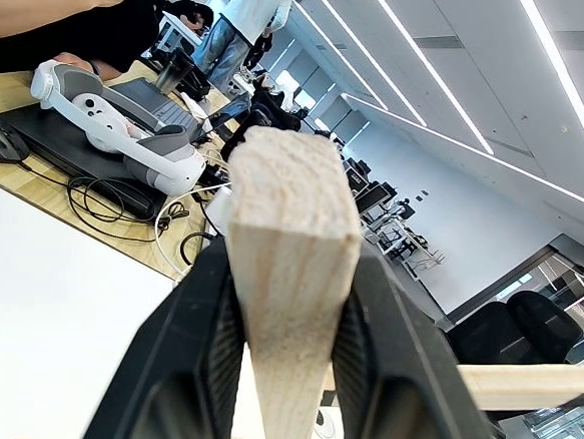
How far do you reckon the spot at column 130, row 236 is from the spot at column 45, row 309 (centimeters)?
Roughly 19.0 centimeters.

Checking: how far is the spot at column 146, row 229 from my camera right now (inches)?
Roughly 20.8 inches.

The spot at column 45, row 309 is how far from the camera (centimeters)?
Roughly 31.2 centimeters.

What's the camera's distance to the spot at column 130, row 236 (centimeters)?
Roughly 49.0 centimeters.

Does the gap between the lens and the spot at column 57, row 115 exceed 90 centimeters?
No.

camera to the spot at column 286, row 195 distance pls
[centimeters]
Roughly 6.3 centimeters.

